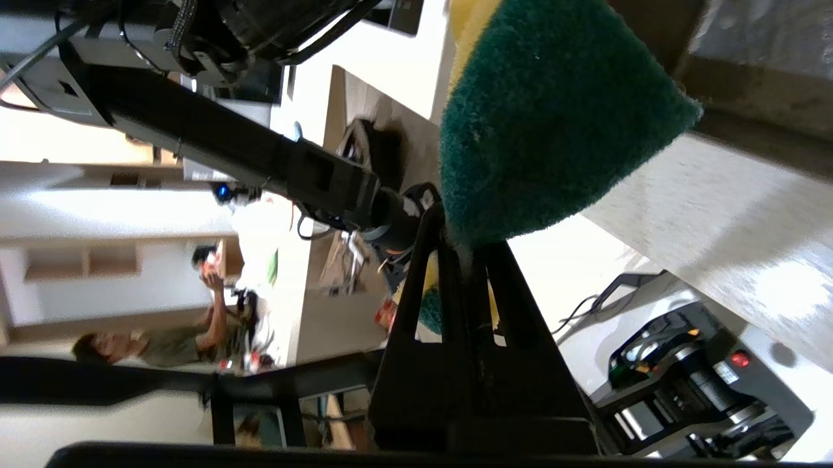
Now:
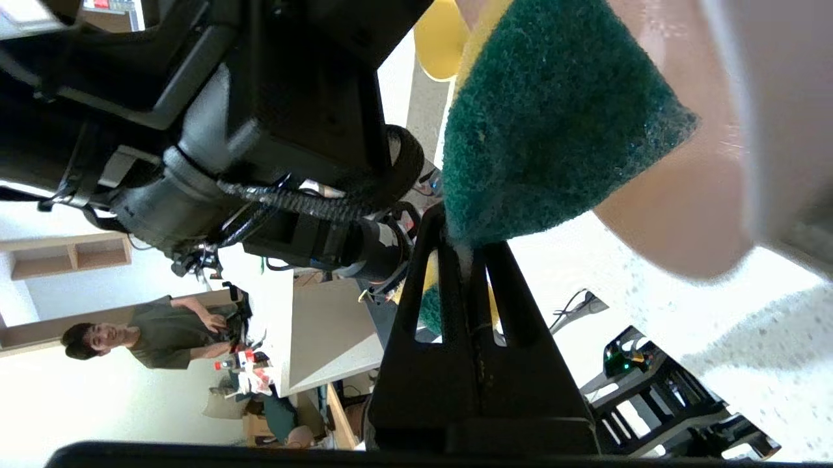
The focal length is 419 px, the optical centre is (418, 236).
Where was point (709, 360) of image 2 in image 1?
[700, 267]
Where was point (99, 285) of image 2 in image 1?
[108, 293]
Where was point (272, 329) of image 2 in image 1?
[279, 331]
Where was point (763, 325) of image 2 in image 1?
[745, 225]
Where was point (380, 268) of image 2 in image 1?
[402, 235]
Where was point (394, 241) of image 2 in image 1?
[416, 213]
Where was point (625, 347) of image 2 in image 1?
[629, 356]
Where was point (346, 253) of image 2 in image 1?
[374, 213]
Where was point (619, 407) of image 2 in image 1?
[623, 412]
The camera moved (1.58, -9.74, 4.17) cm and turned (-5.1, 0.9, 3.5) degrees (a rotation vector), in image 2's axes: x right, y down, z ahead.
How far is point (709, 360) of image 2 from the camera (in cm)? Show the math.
In image 1: (700, 267)
Lens distortion: small
Without the rotation = (700, 267) rotated by (5.1, -0.9, -3.5) degrees = (691, 213)
Shift in y = 213 - 360 = -147 px
Pixels from centre = 213 - 236 = -23 px
Depth = (focal length × move down - pixels from centre × move ahead) / shift = (419 × (-9.74) - (-23) × 4.17) / (-147) = (-4081.06 - (-95.91)) / (-147) = -3985.15 / (-147) = 27.1 cm
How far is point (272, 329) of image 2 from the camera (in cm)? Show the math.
In image 1: (279, 331)
Lens distortion: small
Without the rotation = (279, 331) rotated by (5.1, -0.9, -3.5) degrees = (279, 301)
Shift in y = 301 - 329 = -28 px
Pixels from centre = 301 - 236 = 65 px
Depth = (focal length × move down - pixels from centre × move ahead) / shift = (419 × (-9.74) - 65 × 4.17) / (-28) = (-4081.06 - 271.05) / (-28) = -4352.11 / (-28) = 155.4 cm
